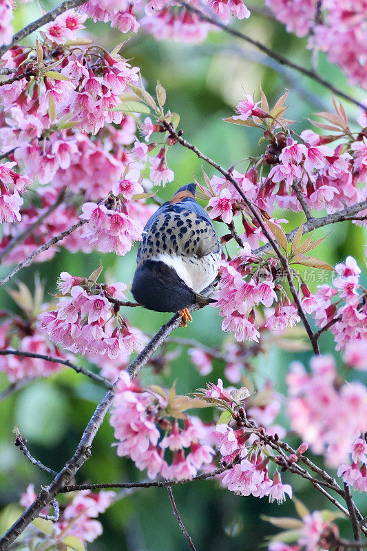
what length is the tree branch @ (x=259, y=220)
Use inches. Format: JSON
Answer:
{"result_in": 9.6}
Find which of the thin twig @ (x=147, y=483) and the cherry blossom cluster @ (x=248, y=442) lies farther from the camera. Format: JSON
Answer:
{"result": "cherry blossom cluster"}
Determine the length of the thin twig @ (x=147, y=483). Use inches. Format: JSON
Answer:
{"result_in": 6.2}
